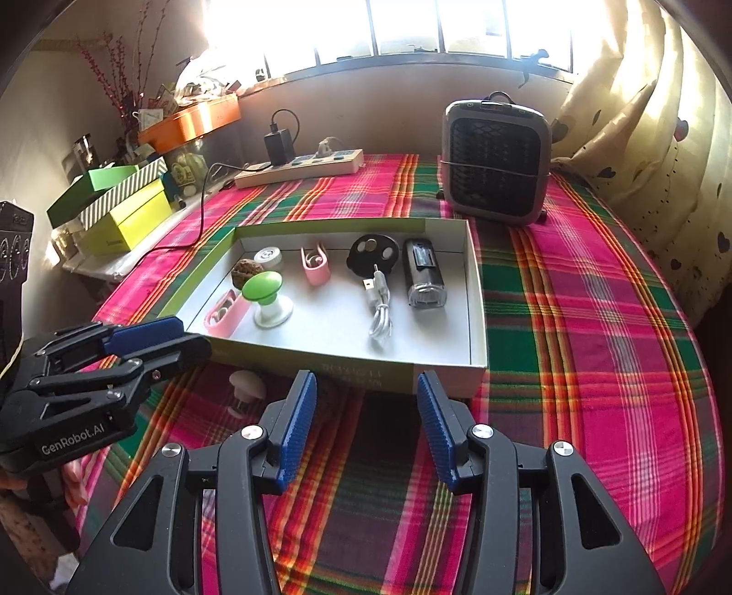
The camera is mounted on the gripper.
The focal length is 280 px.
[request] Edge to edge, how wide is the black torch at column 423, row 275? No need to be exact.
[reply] Approximately 3 cm.
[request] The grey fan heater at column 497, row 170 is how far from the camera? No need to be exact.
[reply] 23 cm.
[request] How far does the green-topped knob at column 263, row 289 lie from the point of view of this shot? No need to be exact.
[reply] Close to 20 cm.
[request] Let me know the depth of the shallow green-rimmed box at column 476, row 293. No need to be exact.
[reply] The camera is 17 cm from the shallow green-rimmed box at column 476, row 293.
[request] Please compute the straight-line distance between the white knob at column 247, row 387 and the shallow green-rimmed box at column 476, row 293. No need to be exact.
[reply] Roughly 15 cm.
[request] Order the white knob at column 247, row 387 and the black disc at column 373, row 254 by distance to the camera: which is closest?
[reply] The white knob.
